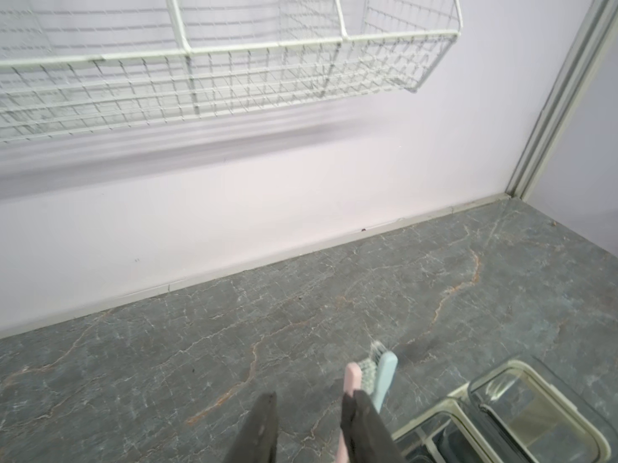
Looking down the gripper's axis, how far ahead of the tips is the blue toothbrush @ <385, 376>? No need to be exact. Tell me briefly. Roughly 5 cm ahead of the tips.
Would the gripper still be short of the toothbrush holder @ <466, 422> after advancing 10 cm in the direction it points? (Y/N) N
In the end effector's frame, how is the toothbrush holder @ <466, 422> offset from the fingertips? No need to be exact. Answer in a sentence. It's 12 cm right, 12 cm down and 7 cm forward.
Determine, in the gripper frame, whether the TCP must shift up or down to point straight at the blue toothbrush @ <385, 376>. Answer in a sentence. To aim directly at the blue toothbrush @ <385, 376>, the end effector must shift, in its own frame, down.
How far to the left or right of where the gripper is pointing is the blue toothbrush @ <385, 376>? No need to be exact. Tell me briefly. 5 cm right, approximately.
